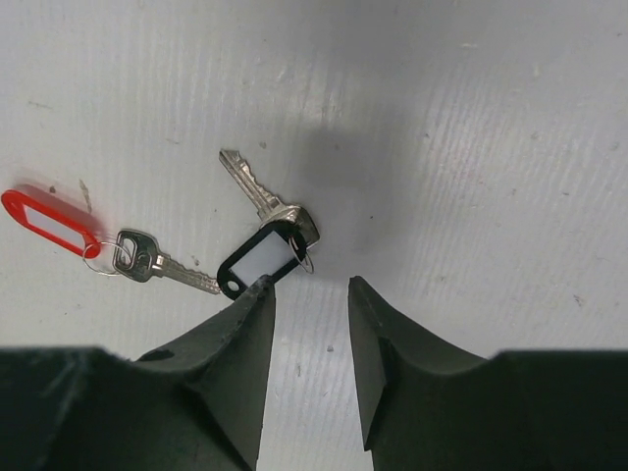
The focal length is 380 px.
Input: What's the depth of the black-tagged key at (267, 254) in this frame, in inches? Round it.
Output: 7 inches
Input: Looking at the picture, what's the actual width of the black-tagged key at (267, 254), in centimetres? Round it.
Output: 2 centimetres
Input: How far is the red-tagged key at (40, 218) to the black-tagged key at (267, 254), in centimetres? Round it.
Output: 11 centimetres
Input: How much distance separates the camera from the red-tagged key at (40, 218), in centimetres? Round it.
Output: 17 centimetres
